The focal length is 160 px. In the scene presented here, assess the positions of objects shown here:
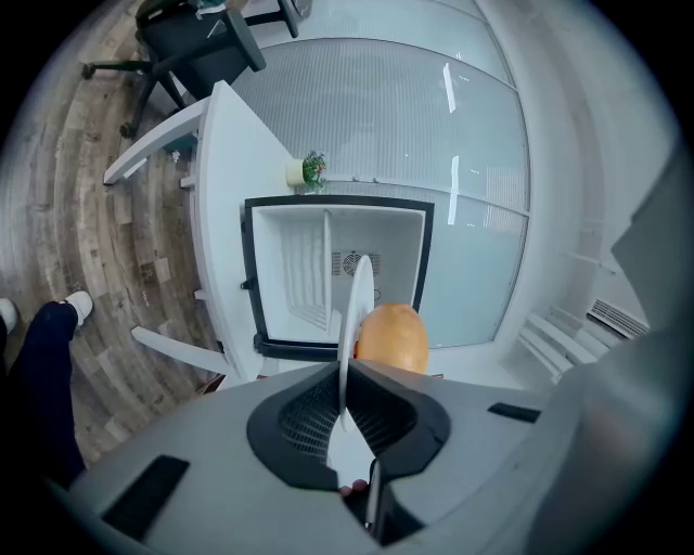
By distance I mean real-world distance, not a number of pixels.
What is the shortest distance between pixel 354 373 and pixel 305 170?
2.522 feet

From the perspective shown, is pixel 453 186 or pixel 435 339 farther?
pixel 435 339

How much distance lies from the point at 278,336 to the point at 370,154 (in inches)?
35.31

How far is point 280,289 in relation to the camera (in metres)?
0.501

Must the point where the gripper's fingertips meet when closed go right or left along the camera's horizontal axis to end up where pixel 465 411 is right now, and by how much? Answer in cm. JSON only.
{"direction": "right", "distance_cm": 3.5}

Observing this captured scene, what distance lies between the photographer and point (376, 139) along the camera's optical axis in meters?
0.682

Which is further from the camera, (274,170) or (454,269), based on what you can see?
(454,269)

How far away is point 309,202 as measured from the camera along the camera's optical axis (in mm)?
331

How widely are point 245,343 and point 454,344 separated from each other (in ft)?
4.406

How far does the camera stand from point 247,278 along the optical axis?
0.386 meters

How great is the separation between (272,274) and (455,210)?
0.975 m

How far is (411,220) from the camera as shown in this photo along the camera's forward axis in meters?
0.381

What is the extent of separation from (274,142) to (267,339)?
668 mm

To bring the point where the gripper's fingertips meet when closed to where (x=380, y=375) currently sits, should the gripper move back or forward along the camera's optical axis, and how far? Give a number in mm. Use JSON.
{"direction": "back", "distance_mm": 28}

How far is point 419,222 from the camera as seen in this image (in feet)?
1.181

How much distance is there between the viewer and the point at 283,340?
1.421 ft

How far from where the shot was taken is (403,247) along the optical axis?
460 mm

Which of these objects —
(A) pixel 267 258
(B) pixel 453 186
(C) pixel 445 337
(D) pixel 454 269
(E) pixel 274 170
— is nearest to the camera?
(A) pixel 267 258

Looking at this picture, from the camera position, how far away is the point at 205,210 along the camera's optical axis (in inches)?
9.42

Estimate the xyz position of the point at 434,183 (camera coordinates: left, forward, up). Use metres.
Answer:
(-0.469, 0.749, 0.504)

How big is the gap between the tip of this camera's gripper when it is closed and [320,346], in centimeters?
36.7

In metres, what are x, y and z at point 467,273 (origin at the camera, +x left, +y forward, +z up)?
(-0.772, 0.906, 0.021)

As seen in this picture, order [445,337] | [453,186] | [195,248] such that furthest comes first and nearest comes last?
[445,337] → [453,186] → [195,248]

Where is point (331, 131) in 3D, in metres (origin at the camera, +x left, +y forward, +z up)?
(0.081, 0.667, 0.741)

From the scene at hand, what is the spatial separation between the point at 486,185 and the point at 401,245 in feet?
2.827

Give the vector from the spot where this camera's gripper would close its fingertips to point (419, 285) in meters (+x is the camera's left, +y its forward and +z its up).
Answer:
(-0.174, 0.284, 0.031)

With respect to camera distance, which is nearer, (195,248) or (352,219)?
(195,248)
